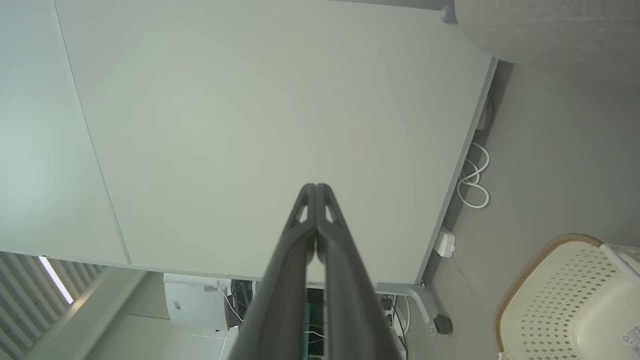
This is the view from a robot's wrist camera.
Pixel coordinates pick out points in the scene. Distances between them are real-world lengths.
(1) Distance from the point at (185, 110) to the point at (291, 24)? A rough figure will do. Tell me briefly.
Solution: Roughly 0.37m in a straight line.
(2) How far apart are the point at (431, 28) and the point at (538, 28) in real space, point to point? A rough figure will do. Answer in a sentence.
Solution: That's roughly 0.47m.
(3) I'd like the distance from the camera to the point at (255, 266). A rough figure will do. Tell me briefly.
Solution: Estimated at 0.96m.
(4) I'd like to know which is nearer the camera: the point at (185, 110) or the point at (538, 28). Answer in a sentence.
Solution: I'd say the point at (538, 28).
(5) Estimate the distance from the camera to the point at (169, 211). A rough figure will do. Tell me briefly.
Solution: Maybe 0.84m.
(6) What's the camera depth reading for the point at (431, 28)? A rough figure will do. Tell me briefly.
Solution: 0.59m, roughly.
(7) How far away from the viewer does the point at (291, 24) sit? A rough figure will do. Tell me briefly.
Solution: Depth: 0.59m.
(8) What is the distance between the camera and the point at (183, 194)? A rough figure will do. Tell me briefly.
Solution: Depth: 0.81m.
